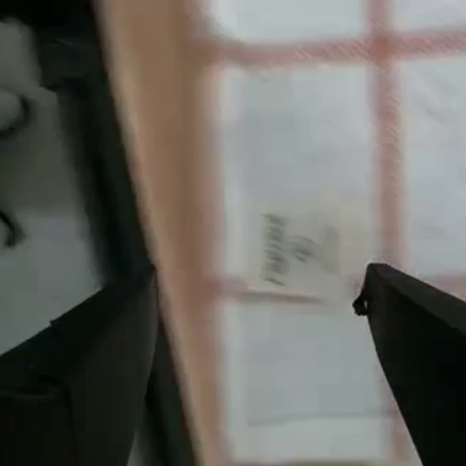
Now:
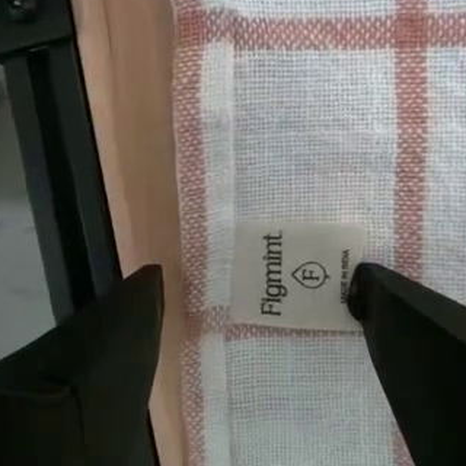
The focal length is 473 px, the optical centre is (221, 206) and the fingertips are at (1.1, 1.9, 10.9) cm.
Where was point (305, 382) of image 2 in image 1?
[306, 338]
